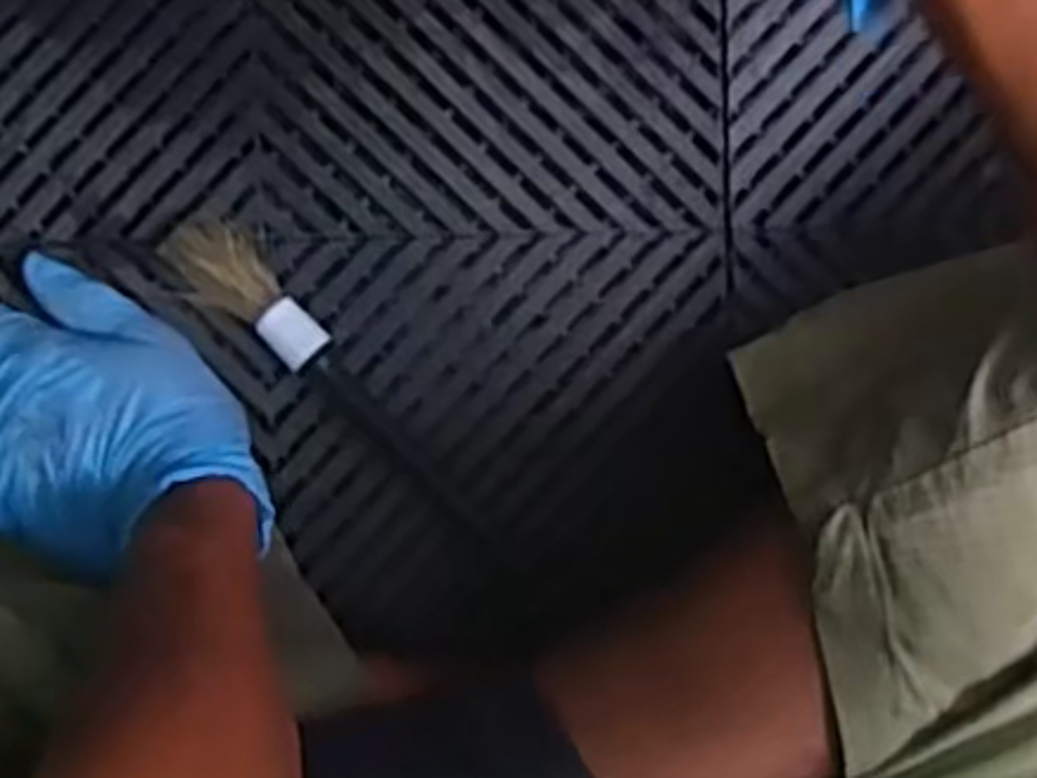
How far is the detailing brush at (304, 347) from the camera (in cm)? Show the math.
Edge pixels: (199, 217), (499, 568)
Real size parallel to the image plane: about 19.3 cm
Apparent size = sqrt((499 - 199)^2 + (568 - 217)^2) = 462 px
Focal length: about 1390 px
Distance = focal length * real size / apparent size = 1390 * 19.3 / 462 = 58.1 cm
